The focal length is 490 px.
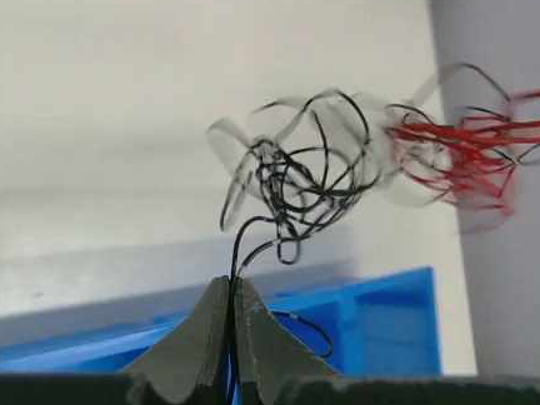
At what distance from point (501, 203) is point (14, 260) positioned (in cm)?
73.9

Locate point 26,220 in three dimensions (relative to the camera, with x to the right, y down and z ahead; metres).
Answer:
(-0.189, 0.014, 0.368)

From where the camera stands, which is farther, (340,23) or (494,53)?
(494,53)

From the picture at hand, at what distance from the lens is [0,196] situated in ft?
1.171

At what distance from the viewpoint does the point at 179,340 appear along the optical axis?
9.2 cm

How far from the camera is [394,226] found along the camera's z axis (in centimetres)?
70.2

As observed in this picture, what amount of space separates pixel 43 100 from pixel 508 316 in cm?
78.2

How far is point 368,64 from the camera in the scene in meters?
0.699

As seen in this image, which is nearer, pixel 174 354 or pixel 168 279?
pixel 174 354

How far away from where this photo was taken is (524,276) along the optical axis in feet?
2.659

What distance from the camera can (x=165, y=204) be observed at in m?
0.454

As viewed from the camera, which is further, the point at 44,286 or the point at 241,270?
the point at 241,270

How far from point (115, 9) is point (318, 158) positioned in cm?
28.3

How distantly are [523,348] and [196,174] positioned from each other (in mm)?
653

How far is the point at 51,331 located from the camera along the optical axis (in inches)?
14.56

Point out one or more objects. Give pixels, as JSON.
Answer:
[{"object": "black cable", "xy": [236, 251]}]

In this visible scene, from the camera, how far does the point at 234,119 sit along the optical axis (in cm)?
52.2

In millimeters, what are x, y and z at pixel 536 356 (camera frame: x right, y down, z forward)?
(433, 251, 806)
